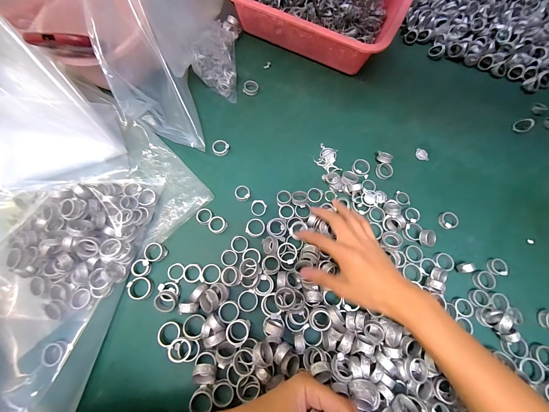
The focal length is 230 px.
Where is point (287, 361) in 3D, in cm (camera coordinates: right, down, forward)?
(1.4, 18.1, 27.1)

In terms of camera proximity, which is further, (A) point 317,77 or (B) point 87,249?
(A) point 317,77

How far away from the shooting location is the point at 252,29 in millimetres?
439

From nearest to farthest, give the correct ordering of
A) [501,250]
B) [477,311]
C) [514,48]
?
[477,311], [501,250], [514,48]

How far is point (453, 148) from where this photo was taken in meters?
0.390

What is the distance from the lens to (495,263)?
331 millimetres

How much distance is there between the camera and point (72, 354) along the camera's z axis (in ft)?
0.897

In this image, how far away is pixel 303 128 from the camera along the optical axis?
399 millimetres

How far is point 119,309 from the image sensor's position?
0.299m

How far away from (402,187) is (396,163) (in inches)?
1.71

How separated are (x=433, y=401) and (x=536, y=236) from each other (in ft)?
0.946

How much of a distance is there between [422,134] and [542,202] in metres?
0.212

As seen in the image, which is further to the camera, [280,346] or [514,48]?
[514,48]

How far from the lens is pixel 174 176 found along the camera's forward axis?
35.5 cm

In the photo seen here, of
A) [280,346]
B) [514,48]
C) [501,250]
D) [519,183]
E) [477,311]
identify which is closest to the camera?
[280,346]

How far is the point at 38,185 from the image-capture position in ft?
1.123

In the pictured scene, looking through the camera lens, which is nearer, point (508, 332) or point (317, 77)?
point (508, 332)

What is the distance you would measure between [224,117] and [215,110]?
21mm

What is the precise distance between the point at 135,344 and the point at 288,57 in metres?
0.521

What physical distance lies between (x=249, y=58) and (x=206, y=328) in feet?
1.507

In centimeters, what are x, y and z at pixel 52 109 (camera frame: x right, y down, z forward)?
(-32.8, -14.3, 34.4)

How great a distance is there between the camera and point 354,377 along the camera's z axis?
25.8 cm

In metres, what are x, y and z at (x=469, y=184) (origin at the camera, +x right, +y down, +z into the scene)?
(0.310, -0.034, 0.370)
